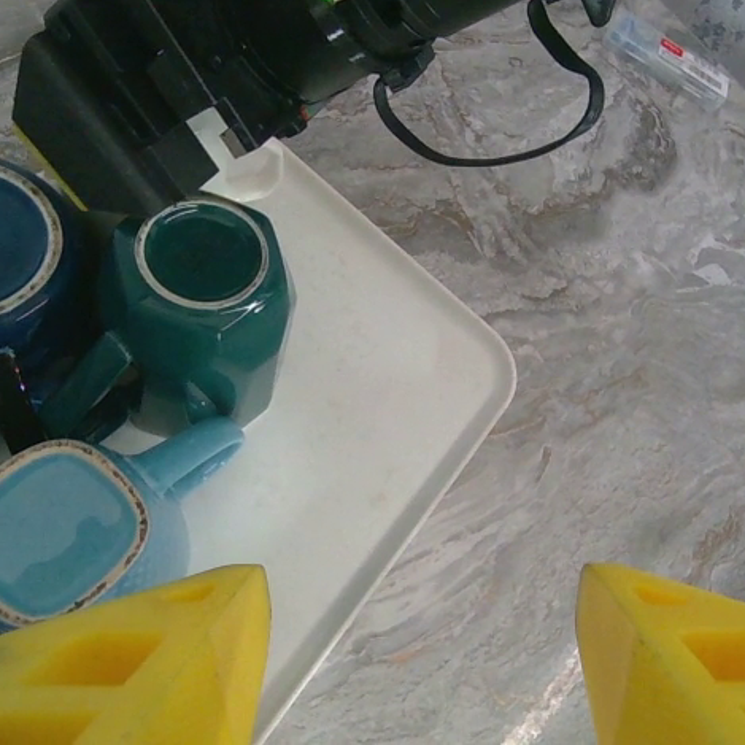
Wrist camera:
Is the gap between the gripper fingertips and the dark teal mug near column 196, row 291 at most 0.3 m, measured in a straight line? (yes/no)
yes
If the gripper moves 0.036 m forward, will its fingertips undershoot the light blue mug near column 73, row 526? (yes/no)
yes
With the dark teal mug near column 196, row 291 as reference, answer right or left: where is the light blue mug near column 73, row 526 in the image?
left
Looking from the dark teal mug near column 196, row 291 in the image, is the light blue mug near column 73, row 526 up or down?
down
